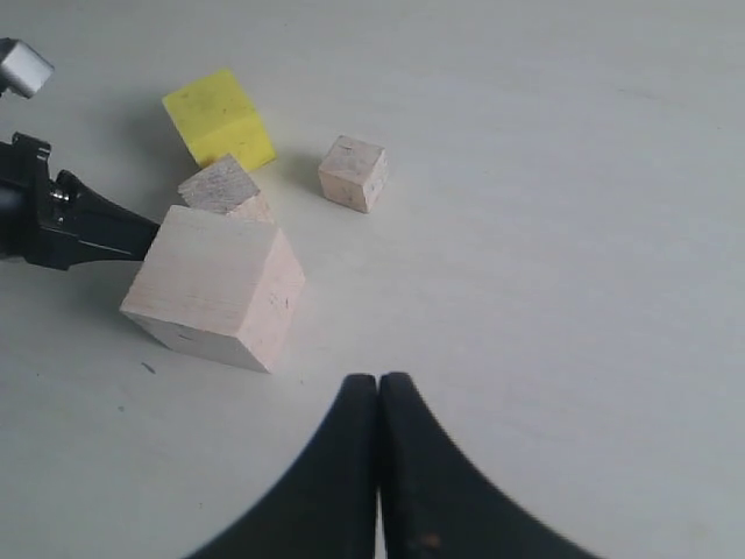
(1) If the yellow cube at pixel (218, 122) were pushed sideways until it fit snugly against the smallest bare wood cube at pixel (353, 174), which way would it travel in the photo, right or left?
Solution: Right.
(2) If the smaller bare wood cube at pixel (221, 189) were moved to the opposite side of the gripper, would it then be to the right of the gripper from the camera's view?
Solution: Yes.
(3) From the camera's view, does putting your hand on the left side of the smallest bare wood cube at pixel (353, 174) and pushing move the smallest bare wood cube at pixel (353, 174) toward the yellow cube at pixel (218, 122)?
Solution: No.
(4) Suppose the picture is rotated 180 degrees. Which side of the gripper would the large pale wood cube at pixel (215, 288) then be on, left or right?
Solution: Right.
